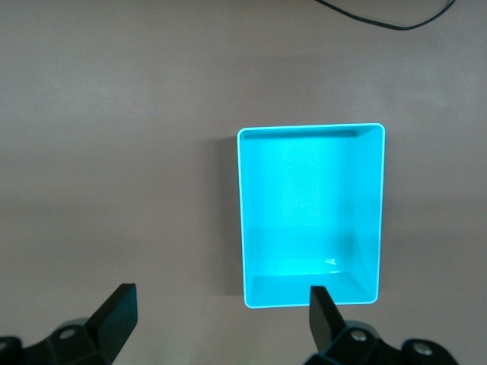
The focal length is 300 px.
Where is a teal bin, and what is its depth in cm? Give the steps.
Position in the image: (310, 179)
Edge pixels: (241, 218), (380, 213)
Apparent size = √((380 − 241)² + (218 − 213)²) = 139 px
Real size ≈ 26.2 cm
Distance = focal length × real size / apparent size = 300 × 26.2 / 139 = 56.5 cm
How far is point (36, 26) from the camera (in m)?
0.54
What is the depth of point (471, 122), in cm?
56.9
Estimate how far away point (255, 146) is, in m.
0.58
